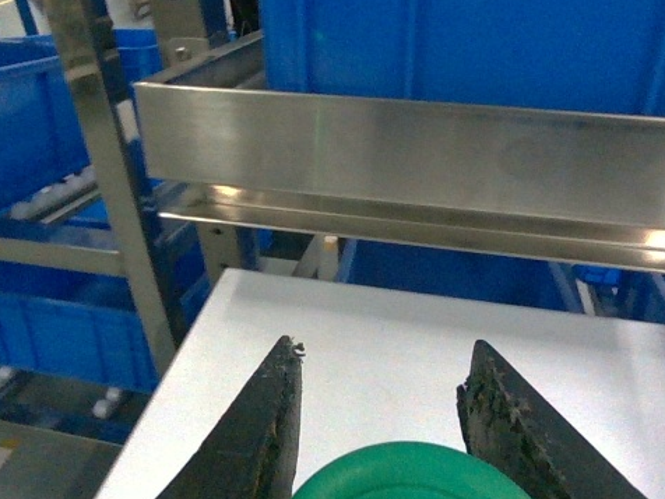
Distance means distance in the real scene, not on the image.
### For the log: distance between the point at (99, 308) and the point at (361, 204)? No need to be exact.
~65 centimetres.

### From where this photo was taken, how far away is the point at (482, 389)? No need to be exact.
~8 centimetres.

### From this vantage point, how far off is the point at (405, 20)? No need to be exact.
~34 centimetres.

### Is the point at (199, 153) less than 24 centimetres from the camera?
No.

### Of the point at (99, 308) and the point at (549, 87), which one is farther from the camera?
The point at (99, 308).

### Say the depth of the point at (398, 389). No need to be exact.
~39 centimetres.

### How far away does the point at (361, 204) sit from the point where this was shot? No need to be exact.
~41 centimetres.

